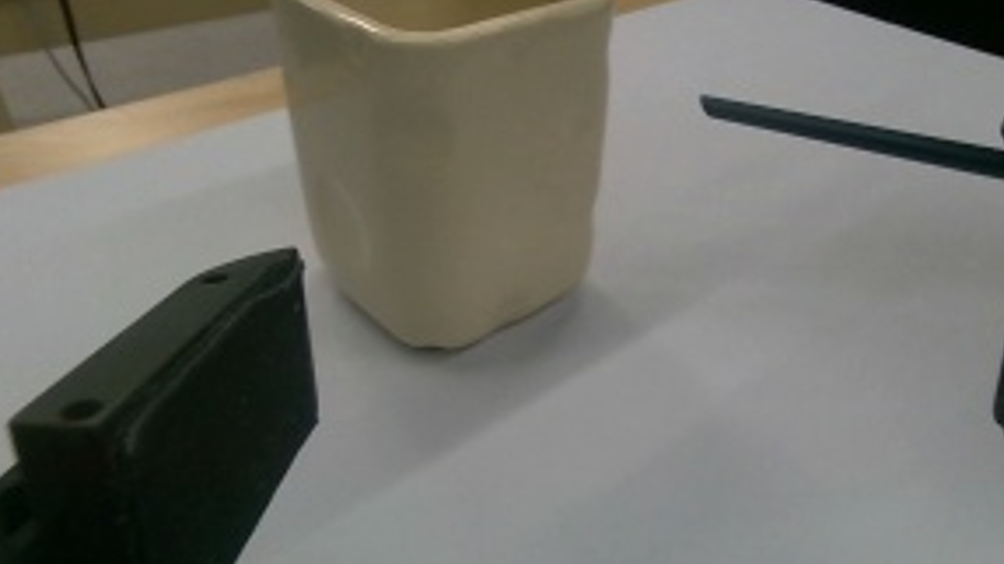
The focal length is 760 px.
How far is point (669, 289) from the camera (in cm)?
28.9
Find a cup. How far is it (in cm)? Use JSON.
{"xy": [404, 176], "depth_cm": 20.6}
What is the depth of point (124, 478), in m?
0.064
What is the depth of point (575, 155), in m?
0.236
